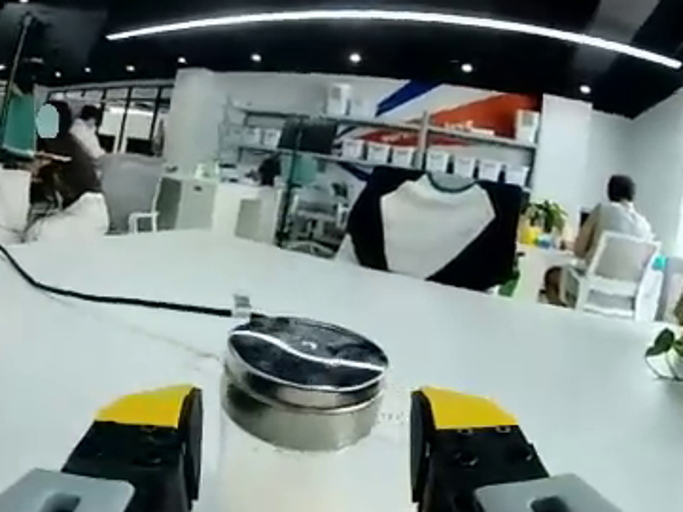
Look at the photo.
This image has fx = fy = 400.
Tell me the distance between the camera and the spot at (87, 87).
4.69 m or so.
As seen in the photo, which lies farther from the camera: the spot at (173, 237) or the spot at (25, 61)?
The spot at (25, 61) lies farther out.
Which is the more distant of the spot at (307, 38) and the spot at (2, 308)?
My answer is the spot at (307, 38).
Estimate depth: the spot at (402, 220).
1.01 m from the camera.
